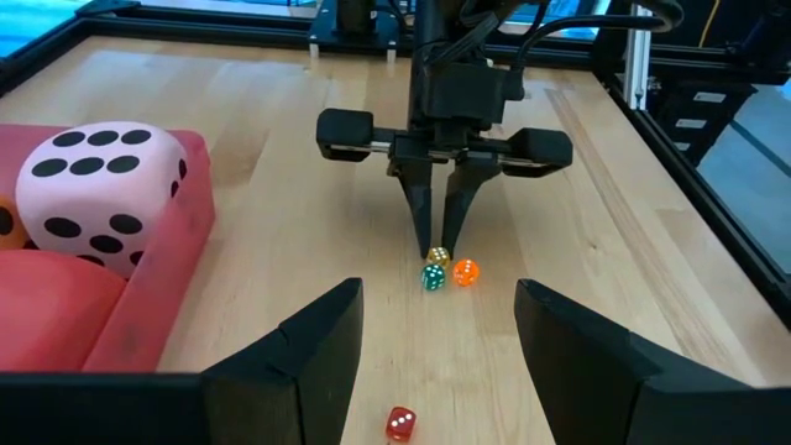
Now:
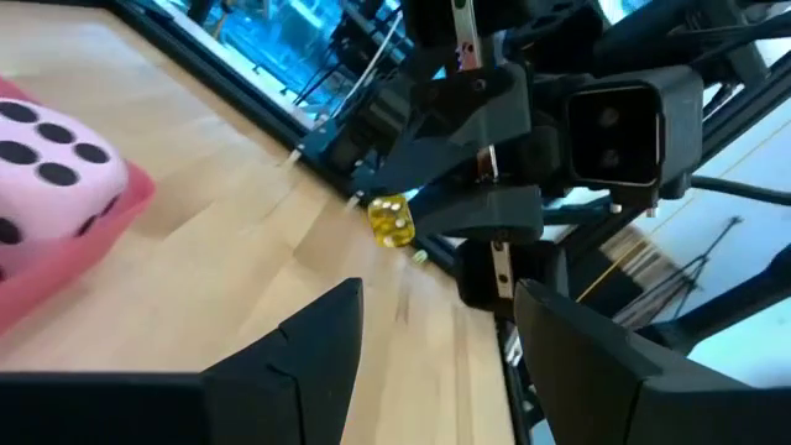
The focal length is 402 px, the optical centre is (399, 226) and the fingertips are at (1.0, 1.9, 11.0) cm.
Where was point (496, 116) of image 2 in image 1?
out of view
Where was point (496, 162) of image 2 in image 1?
out of view
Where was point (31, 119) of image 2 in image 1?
[81, 138]
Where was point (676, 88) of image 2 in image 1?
out of view
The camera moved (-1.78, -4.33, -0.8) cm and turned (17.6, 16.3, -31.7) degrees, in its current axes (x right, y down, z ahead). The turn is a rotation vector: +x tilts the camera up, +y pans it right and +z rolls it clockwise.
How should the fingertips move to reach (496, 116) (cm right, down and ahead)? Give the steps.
In image 1: out of view, so can't triangulate
Estimated depth ≈ 16.7 cm
Right of the camera = (x − centre x) × depth ÷ focal length = (496 − 399) × 16.7 ÷ 402 = 4.0 cm
Down from the camera = (y − centre y) × depth ÷ focal length = (116 − 226) × 16.7 ÷ 402 = -4.6 cm
From the fingertips = (right, down, depth) − fingertips = (4.0, -4.6, 16.7) − (1.0, 1.9, 11.0) = (3.0, -6.5, 5.7) cm
Between the fingers? no
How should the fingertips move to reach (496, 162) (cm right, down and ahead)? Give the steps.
In image 1: out of view, so can't triangulate
Estimated depth ≈ 18.4 cm
Right of the camera = (x − centre x) × depth ÷ focal length = (496 − 399) × 18.4 ÷ 402 = 4.4 cm
Down from the camera = (y − centre y) × depth ÷ focal length = (162 − 226) × 18.4 ÷ 402 = -2.9 cm
From the fingertips = (right, down, depth) − fingertips = (4.4, -2.9, 18.4) − (1.0, 1.9, 11.0) = (3.4, -4.8, 7.4) cm
Between the fingers? no
